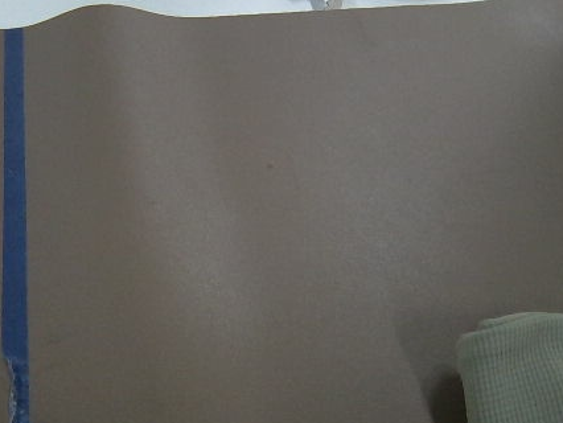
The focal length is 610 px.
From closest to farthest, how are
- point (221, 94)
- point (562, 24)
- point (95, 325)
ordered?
point (95, 325) < point (221, 94) < point (562, 24)

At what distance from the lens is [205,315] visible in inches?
10.09

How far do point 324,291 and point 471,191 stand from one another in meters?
0.099

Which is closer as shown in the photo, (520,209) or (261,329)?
(261,329)

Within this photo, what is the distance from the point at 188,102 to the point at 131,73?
3.7 cm

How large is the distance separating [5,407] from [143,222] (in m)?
0.097

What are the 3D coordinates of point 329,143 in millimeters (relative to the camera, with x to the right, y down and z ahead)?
(25, -35, 322)

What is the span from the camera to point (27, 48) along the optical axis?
0.337 meters

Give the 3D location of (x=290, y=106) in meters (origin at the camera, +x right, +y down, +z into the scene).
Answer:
(0.004, -0.056, 0.334)

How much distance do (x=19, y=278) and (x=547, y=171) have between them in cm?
26.5

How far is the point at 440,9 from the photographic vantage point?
0.398 metres

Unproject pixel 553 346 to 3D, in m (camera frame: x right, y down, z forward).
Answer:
(0.113, 0.057, 0.257)

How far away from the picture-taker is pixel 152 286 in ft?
0.858

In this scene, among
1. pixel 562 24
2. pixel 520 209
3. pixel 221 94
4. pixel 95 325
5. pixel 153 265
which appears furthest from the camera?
pixel 562 24

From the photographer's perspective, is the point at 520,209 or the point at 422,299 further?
the point at 520,209

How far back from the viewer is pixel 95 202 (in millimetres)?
284

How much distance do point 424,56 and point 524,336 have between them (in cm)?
18.5

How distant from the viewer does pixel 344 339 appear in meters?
0.257

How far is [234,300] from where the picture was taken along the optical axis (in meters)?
0.262

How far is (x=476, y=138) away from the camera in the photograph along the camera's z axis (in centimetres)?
33.6

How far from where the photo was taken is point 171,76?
33.7 cm

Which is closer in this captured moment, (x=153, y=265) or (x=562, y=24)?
(x=153, y=265)

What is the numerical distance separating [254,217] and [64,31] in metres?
0.161
